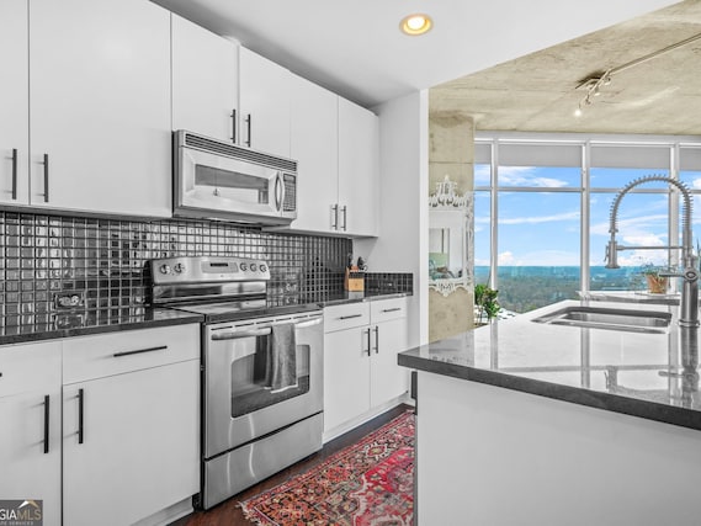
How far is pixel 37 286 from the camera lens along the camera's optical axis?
1954 millimetres

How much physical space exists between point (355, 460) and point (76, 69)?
235cm

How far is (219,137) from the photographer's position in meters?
2.36

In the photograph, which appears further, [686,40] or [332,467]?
[686,40]

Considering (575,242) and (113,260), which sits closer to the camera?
(113,260)

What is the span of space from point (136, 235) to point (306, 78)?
5.70 feet

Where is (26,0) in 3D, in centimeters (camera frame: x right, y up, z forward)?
(-125, 101, 167)

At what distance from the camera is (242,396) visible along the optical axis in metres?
2.08

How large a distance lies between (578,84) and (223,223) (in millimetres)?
3620

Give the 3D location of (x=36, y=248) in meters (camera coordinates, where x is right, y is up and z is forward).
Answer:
(-1.42, 0.07, 1.96)

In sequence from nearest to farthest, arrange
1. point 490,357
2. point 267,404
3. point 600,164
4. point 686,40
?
point 490,357, point 267,404, point 686,40, point 600,164

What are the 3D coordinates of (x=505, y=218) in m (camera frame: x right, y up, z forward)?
(2.11, 0.60, 5.77)

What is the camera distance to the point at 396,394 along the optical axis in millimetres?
3265

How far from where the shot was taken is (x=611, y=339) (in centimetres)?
124

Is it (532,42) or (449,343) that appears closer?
(449,343)

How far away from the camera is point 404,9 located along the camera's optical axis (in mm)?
2290

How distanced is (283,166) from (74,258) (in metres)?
1.23

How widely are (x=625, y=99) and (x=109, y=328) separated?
5164mm

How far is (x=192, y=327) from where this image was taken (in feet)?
6.24

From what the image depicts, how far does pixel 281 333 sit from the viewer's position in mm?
2244

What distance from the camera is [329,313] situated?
266cm

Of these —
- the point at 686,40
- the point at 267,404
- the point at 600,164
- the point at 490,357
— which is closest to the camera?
the point at 490,357

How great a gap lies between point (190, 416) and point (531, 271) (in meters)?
5.12
